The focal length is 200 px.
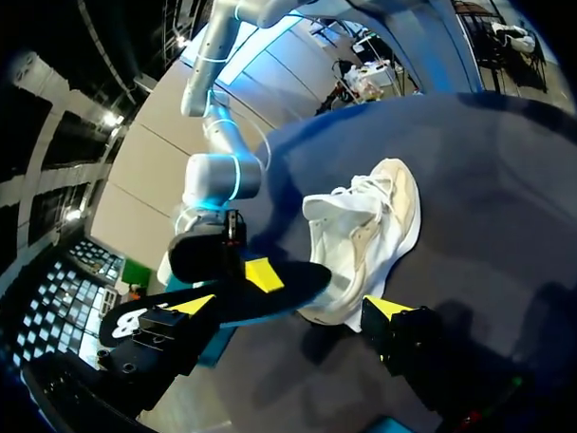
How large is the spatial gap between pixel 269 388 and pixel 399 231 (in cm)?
38.1

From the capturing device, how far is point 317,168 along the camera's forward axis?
545 mm

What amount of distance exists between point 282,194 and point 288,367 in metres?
0.47

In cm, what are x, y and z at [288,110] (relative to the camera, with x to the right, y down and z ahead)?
(0.3, -128.5, 219.9)

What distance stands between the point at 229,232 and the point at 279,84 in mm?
2478

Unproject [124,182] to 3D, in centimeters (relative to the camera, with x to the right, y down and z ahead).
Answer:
(-191.5, -41.4, 174.8)

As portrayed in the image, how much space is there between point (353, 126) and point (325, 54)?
8.745 ft

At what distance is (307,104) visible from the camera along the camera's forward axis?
2.37m

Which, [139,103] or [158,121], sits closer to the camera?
[158,121]

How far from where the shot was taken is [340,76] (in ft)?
7.31

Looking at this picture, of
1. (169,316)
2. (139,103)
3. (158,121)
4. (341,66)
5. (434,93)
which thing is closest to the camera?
(169,316)

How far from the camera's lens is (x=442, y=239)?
22.6 centimetres

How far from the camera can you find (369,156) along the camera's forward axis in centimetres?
41.6

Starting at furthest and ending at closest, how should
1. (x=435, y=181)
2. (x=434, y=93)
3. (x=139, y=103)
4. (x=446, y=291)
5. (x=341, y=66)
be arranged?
(x=139, y=103) → (x=341, y=66) → (x=434, y=93) → (x=435, y=181) → (x=446, y=291)

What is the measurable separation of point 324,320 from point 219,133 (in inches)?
18.66

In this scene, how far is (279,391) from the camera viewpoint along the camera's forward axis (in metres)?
0.27

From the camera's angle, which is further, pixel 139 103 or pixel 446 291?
pixel 139 103

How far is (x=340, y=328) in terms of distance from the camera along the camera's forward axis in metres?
0.28

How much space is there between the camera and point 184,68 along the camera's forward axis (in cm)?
149.6

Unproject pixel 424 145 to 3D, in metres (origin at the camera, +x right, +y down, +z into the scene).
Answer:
(0.269, -0.143, 0.313)

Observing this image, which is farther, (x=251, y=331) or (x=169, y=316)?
(x=251, y=331)

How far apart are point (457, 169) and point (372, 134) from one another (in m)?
0.25

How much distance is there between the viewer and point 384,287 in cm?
26.2
